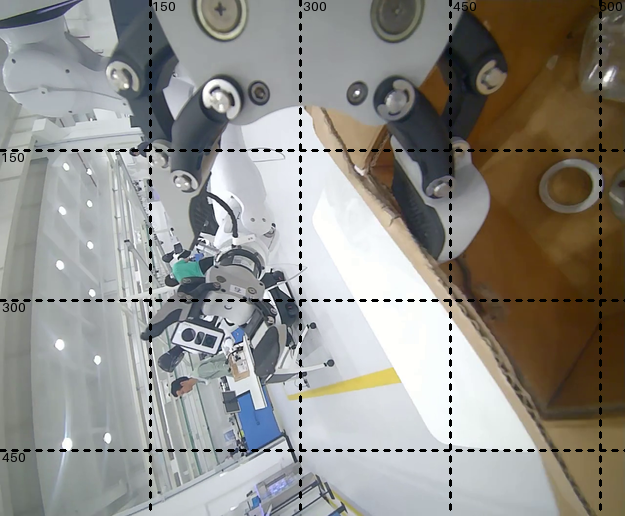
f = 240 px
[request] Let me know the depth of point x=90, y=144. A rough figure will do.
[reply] 6.9 m
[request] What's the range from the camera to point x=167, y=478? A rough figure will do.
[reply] 5.8 m
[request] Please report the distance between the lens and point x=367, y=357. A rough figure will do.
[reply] 1.8 m
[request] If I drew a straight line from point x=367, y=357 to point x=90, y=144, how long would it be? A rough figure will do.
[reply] 9.9 m
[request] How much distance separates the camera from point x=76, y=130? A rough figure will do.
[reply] 6.7 m
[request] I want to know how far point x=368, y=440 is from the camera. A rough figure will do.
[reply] 2.1 m
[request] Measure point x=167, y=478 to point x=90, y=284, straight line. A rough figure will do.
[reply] 6.2 m
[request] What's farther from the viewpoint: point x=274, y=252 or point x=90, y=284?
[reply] point x=90, y=284
